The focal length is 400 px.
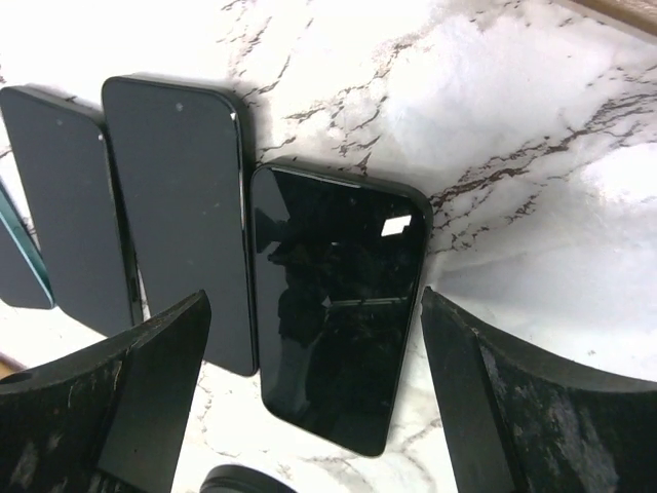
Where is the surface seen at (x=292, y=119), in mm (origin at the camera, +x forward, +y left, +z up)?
(149, 14, 48)

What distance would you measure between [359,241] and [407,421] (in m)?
0.100

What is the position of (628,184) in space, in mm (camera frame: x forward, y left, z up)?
(116, -87, 19)

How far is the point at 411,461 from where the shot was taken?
206 mm

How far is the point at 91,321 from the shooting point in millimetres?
256

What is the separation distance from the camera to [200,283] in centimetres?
19.8

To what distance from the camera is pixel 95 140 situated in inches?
7.06

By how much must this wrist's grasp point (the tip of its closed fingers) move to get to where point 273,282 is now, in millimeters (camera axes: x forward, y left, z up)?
(28, 19, 5)

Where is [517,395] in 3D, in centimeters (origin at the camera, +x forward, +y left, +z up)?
(7.2, -3.4, -2.6)

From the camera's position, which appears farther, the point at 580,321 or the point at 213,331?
the point at 213,331

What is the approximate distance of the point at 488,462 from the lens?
0.284 ft

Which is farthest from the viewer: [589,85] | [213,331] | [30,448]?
[213,331]

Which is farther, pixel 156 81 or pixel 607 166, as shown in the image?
pixel 156 81

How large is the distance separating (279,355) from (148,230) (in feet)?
0.290

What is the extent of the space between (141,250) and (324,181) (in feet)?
0.378

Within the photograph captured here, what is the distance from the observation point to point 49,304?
267mm

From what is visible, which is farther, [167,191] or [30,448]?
[167,191]

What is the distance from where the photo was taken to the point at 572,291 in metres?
0.136

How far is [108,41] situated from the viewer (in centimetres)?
16.5

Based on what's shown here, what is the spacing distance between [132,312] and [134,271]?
0.092ft

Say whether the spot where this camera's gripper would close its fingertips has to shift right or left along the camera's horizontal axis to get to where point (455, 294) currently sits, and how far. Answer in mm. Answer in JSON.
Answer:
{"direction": "right", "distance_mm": 53}

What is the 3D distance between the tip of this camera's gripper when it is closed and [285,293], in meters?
0.031

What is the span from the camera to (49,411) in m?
0.065

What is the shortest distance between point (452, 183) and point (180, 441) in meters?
0.119

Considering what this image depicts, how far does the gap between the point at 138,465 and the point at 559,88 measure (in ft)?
0.482

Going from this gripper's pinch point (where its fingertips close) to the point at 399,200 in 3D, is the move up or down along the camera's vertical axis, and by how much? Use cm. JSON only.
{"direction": "up", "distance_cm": 3.6}

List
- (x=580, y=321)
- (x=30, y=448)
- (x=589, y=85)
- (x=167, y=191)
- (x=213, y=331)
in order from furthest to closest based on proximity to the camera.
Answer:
(x=213, y=331)
(x=167, y=191)
(x=580, y=321)
(x=589, y=85)
(x=30, y=448)
